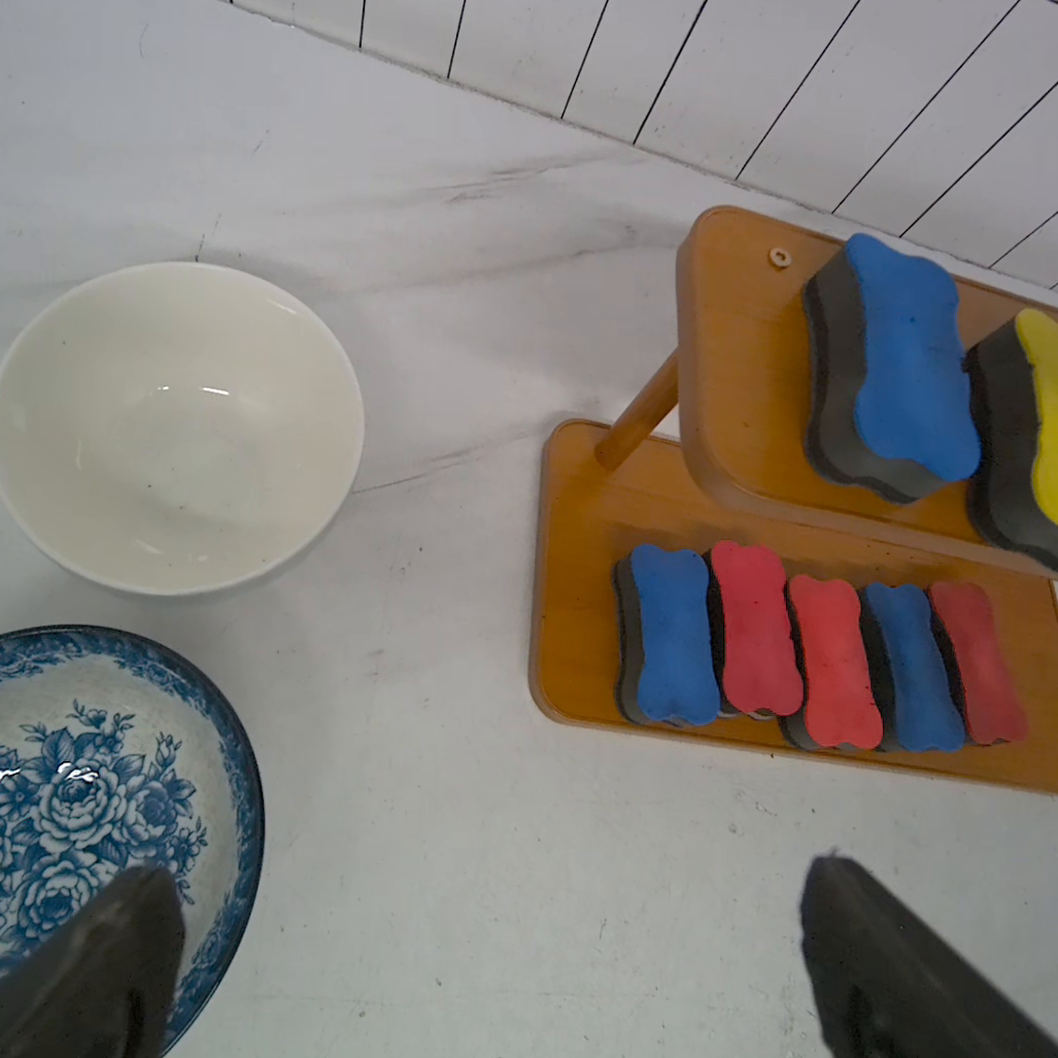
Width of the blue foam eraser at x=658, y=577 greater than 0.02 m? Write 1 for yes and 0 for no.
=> 1
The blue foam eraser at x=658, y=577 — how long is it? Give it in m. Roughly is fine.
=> 0.07 m.
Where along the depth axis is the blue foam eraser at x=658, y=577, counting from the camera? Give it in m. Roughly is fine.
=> 0.30 m.
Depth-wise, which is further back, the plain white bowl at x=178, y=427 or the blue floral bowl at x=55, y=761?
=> The plain white bowl.
